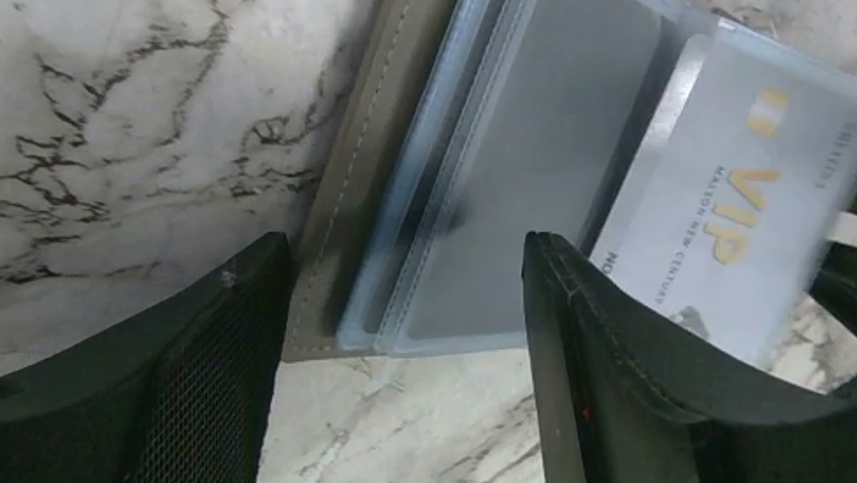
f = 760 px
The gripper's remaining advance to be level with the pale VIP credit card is 0.040 m.
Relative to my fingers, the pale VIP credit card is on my right.
